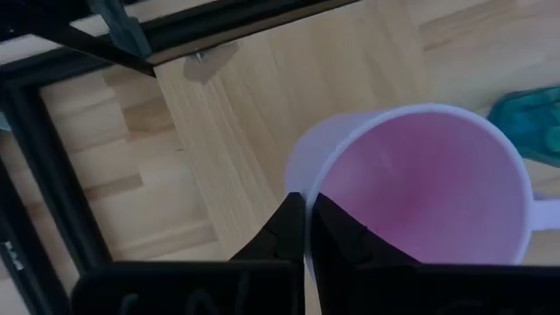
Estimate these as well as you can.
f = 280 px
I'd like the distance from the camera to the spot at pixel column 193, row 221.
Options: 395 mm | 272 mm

272 mm

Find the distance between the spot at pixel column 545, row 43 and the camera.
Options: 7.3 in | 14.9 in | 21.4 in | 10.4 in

10.4 in

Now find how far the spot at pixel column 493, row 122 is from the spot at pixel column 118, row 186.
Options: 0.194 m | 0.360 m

0.360 m

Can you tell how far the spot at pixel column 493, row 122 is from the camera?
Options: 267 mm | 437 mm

267 mm

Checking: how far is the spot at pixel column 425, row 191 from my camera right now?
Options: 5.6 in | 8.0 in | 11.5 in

5.6 in

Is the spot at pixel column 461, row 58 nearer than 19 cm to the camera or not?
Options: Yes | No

No

